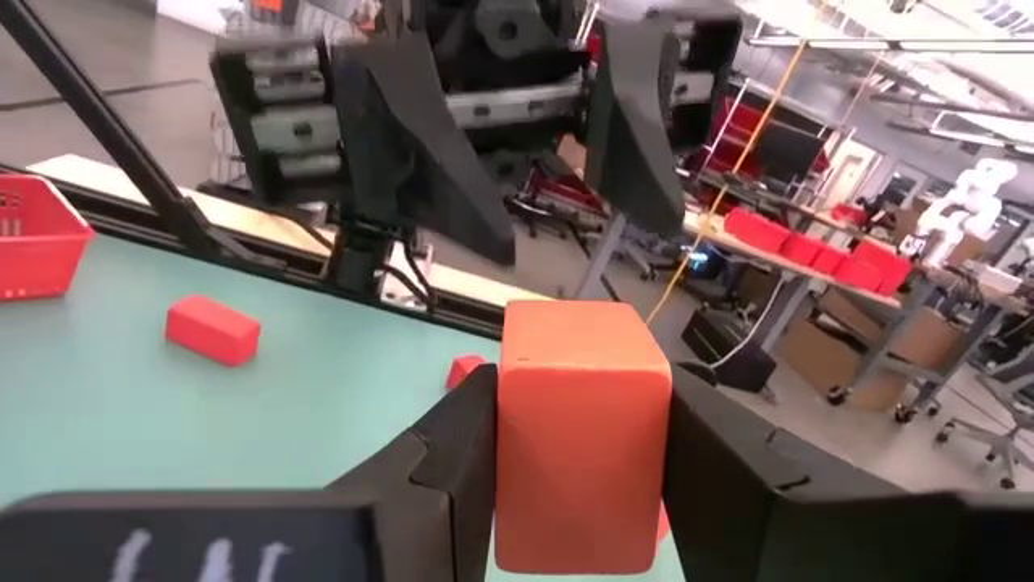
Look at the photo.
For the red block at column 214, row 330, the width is 1.5 in.
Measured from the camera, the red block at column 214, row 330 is 15.0 in away.
